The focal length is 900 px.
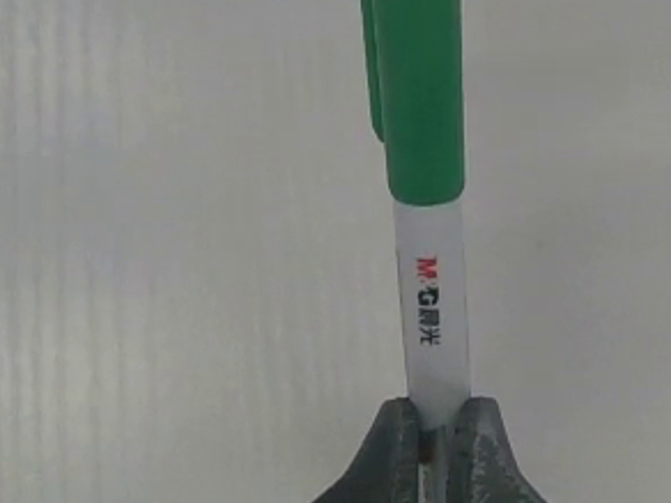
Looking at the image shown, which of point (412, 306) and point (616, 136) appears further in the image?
point (616, 136)

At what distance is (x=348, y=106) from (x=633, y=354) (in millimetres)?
92

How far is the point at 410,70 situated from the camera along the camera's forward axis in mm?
115

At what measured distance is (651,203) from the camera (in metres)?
0.21

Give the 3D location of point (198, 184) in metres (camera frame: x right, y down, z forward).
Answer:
(-0.030, -0.015, 0.214)

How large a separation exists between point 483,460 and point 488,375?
10.0 centimetres

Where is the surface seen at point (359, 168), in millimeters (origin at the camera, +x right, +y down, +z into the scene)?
(6, -20, 214)

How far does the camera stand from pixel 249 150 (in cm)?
21.4

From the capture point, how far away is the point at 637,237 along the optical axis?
8.41 inches

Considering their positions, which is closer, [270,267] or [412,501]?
[412,501]

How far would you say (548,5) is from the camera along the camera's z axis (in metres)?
0.22

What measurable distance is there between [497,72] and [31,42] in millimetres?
107

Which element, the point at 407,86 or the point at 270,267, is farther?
the point at 270,267

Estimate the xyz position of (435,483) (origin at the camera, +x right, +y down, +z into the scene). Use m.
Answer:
(0.012, 0.029, 0.109)

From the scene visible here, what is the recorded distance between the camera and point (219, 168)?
0.21 meters

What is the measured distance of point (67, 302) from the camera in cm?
21.1

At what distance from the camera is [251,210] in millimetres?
213

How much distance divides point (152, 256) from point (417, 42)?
0.11 meters

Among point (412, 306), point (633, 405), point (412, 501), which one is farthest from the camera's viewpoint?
point (633, 405)

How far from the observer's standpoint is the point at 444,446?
0.12 m

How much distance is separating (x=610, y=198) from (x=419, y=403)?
0.330 feet

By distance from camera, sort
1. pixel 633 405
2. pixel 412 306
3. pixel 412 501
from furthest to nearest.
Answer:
pixel 633 405 → pixel 412 306 → pixel 412 501
